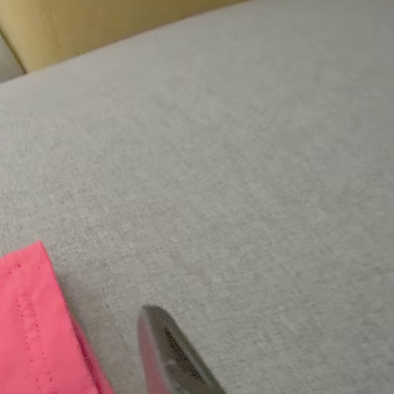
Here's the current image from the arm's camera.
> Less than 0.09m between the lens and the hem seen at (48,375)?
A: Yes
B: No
B
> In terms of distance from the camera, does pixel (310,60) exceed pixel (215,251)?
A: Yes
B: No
A
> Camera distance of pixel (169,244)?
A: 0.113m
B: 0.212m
B
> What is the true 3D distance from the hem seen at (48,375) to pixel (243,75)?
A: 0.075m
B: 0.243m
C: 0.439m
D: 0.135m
B
